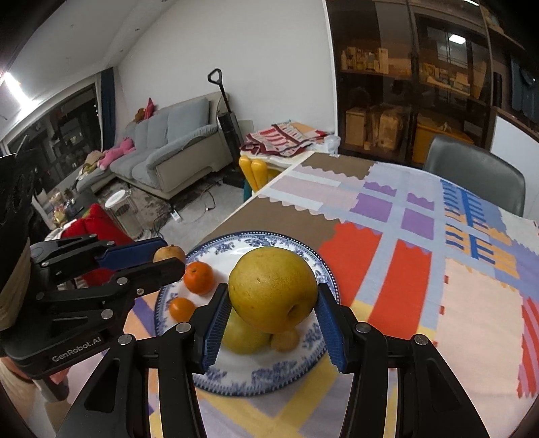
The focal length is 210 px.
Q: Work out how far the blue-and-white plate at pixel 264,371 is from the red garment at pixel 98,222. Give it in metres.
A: Best guess: 0.431 m.
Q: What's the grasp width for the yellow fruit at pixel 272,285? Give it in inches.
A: About 1.9 in, judging by the image.
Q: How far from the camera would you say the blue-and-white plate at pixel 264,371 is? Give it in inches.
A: Looks like 6.4 in.
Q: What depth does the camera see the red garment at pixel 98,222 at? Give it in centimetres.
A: It's 32.9 cm away.
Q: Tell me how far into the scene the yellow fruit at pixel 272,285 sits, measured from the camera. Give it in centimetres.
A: 9.8 cm, roughly.
